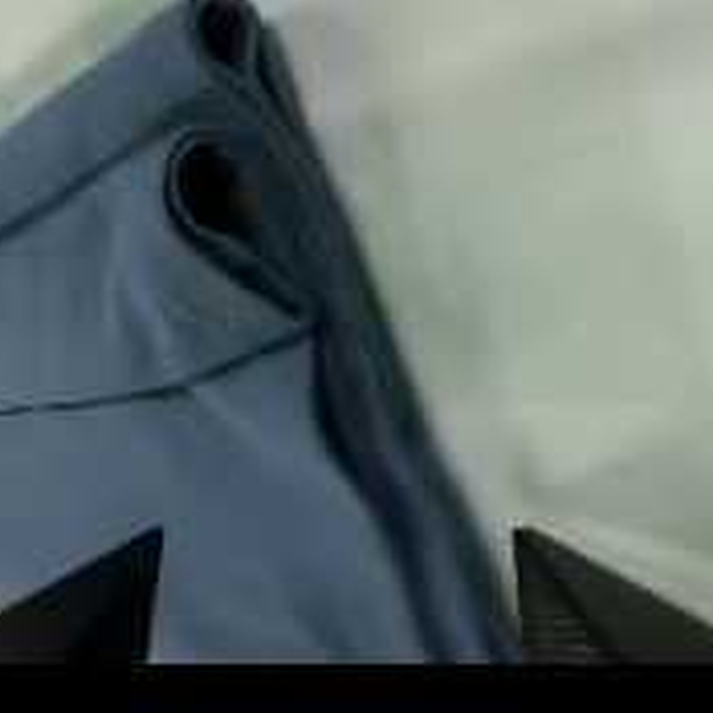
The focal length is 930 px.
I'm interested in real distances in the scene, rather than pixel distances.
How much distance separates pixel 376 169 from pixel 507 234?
0.027m

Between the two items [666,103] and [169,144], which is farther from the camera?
[169,144]

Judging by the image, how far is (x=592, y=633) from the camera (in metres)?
0.155

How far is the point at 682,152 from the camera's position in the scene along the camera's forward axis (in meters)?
0.125

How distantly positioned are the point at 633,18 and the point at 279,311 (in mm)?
88

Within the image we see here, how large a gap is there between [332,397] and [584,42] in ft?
0.287

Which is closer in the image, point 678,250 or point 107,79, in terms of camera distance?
point 678,250

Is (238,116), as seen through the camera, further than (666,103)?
Yes

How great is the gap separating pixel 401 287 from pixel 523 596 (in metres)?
0.067

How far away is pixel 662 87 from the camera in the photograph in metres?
0.124

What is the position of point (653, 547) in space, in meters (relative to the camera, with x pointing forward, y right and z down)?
(0.157, 0.050, 0.032)

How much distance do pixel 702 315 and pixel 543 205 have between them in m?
0.028

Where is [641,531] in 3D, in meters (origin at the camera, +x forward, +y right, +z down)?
(0.157, 0.048, 0.029)

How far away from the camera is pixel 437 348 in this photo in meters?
0.171

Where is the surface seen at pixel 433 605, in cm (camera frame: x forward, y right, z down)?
(19.8, 1.6, 5.3)

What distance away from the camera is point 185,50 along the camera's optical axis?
6.66 inches

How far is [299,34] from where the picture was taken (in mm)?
161

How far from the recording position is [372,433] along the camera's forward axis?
7.50 inches

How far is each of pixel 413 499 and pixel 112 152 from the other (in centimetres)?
9.6

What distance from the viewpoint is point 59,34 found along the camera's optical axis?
0.682ft

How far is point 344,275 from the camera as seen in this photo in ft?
0.578
